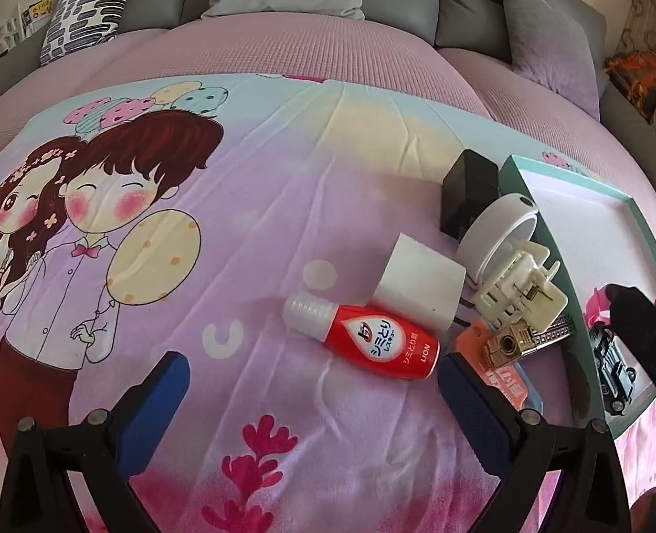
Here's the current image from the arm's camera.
- dist the surface at (194, 174) to the surface at (216, 500): 19.5 centimeters
- the surface at (306, 390) depth value: 12.4 centimeters
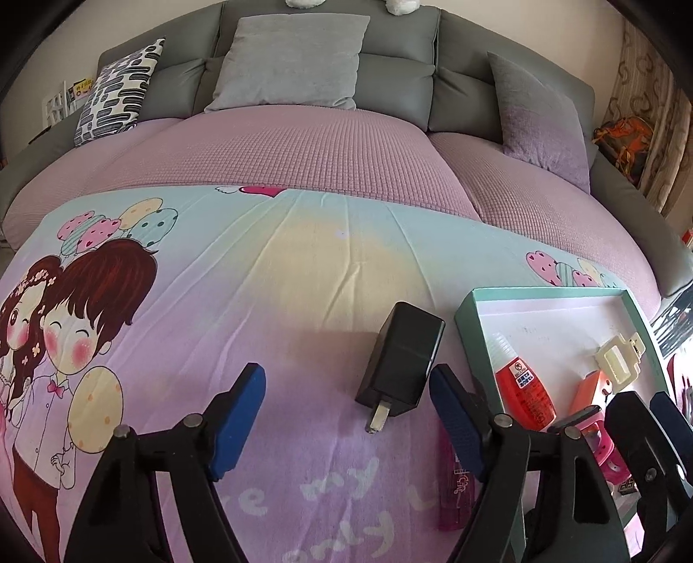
- dist the surface at (498, 333) to the surface at (438, 167): 33.8 centimeters
- the surface at (498, 333) depth value: 16.2 centimeters
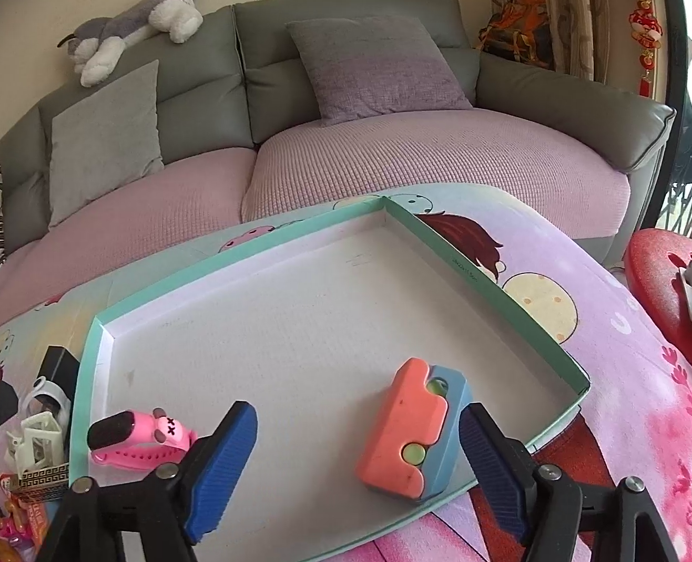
- dist the surface at (566, 462) to the surface at (88, 377): 32.4 centimeters
- the surface at (156, 548) depth value: 3.9 centimeters
